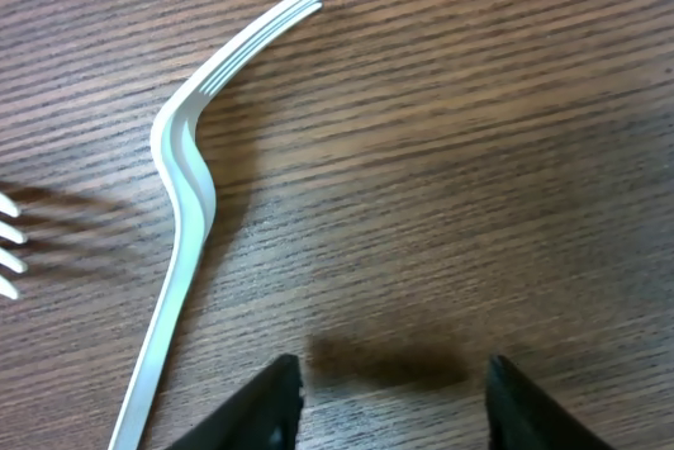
Input: What's the left-right separation from the fingertips to the white fork at pixel (13, 235) (centimeters)?
Output: 9.5 centimeters to the left
Input: Report the depth value at the white fork at pixel (13, 235). Answer in centimeters.
Output: 10.2 centimeters
Input: up or down in the picture so the gripper points at the white fork at pixel (13, 235)
Output: up
